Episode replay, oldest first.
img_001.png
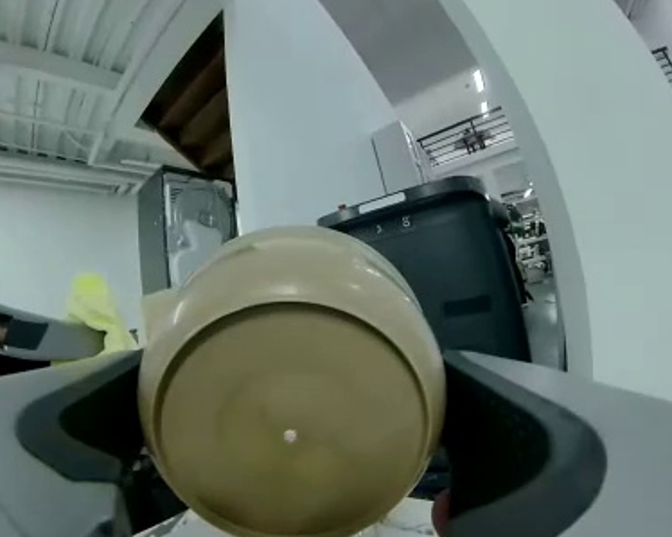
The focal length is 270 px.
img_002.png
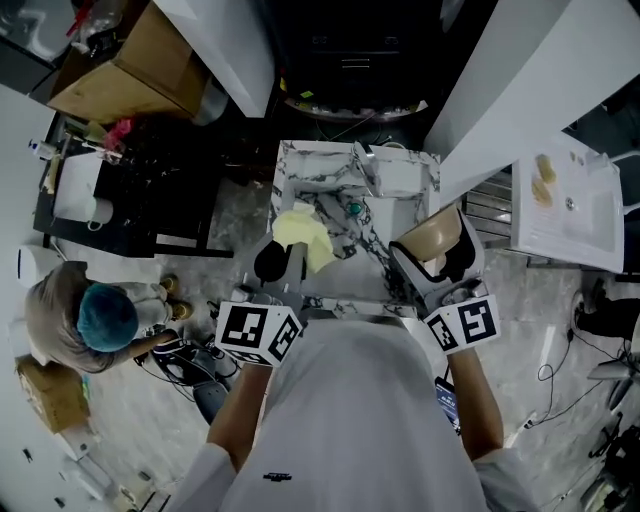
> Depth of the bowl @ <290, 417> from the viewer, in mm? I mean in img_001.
about 88 mm
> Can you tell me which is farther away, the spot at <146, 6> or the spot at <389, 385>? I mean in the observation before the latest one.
the spot at <146, 6>
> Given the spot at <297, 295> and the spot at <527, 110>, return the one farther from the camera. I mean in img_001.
the spot at <527, 110>
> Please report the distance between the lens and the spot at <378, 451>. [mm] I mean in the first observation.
about 89 mm
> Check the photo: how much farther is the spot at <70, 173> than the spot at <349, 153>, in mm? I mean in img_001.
about 366 mm
